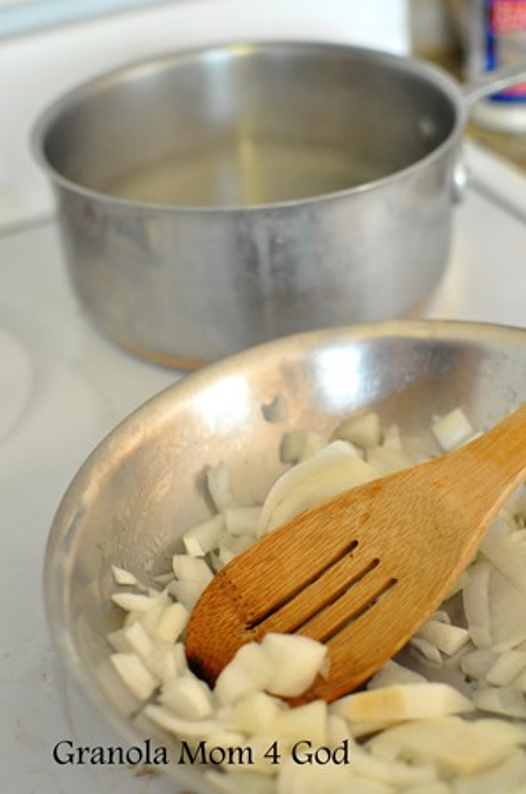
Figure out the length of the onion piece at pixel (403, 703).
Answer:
1.8 inches
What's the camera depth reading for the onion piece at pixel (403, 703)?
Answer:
23.2 inches
